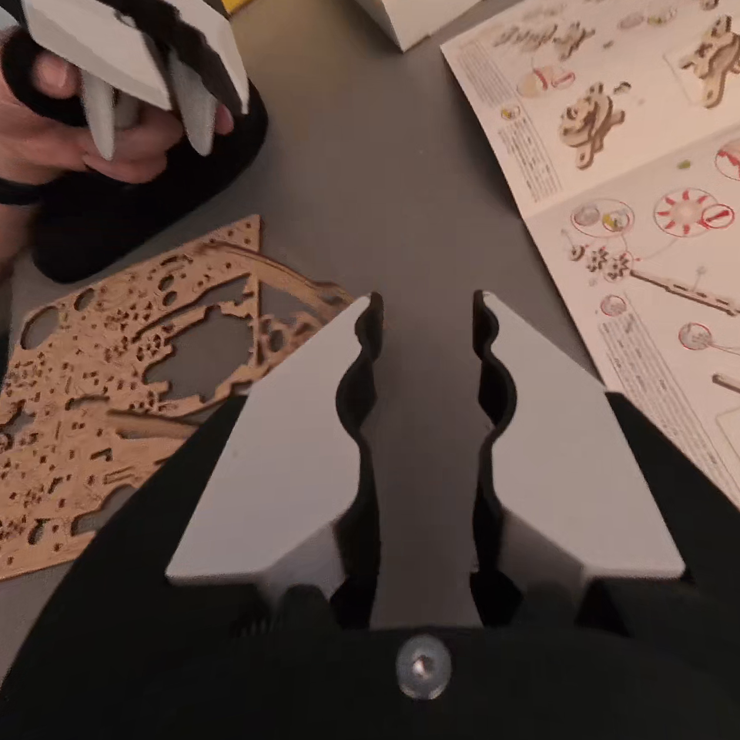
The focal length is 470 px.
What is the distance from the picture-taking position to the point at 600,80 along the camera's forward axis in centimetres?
18.3

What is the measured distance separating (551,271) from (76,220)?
0.309 meters

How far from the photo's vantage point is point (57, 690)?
0.196 feet

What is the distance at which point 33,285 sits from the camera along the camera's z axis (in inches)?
14.03

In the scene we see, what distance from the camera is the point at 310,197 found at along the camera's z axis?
0.871ft

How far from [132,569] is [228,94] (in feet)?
0.533

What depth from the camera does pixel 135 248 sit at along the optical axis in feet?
1.052

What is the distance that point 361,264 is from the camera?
0.230 metres

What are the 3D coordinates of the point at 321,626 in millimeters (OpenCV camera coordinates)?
(-5, 30, 61)

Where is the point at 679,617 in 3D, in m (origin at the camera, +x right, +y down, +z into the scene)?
(0.039, 0.030, 0.056)

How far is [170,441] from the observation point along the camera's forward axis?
0.782ft

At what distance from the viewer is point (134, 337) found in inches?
11.09

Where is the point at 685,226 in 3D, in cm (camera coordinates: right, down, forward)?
(12.0, -5.5, 16.0)

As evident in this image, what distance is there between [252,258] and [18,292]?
8.13 inches

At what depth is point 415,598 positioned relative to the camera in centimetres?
16.4
